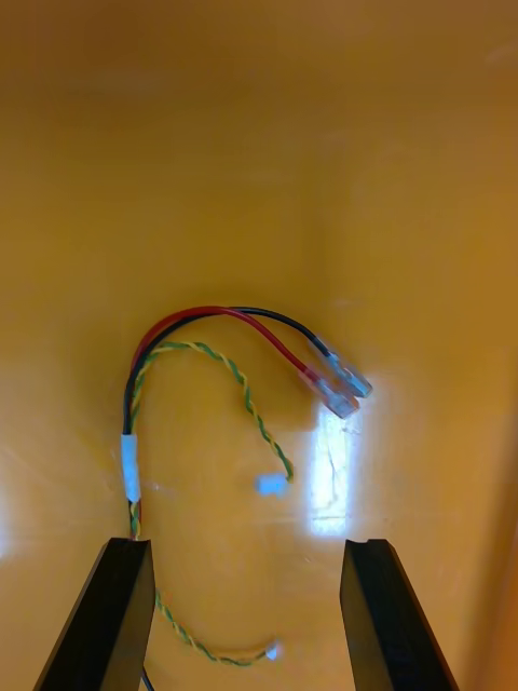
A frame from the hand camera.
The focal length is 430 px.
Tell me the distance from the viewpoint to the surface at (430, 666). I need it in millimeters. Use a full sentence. From where the picture was taken, the surface at (430, 666) is about 70 millimeters away.
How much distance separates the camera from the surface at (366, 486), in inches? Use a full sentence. The distance between the lens and the surface at (366, 486) is 6 inches.
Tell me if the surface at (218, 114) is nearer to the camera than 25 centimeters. yep
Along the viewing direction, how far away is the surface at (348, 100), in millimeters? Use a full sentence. The estimated depth of the surface at (348, 100) from the camera is 106 millimeters.
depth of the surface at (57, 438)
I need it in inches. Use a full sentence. In this image, the depth of the surface at (57, 438) is roughly 5 inches.
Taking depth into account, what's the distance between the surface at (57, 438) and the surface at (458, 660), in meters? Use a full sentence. Measured point to point, the surface at (57, 438) and the surface at (458, 660) are 0.18 meters apart.
